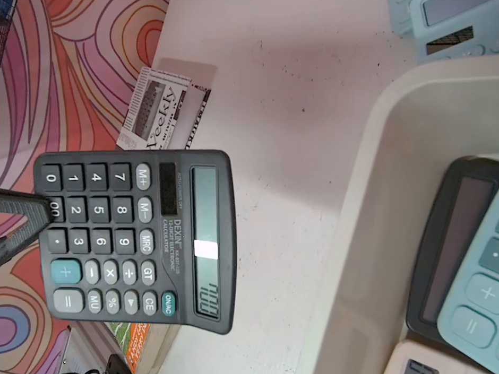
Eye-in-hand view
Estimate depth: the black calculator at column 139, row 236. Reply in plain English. From the viewpoint of this photo, the black calculator at column 139, row 236 is 26.3 centimeters away.
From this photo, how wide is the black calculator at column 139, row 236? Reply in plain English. The breadth of the black calculator at column 139, row 236 is about 14.9 centimeters.
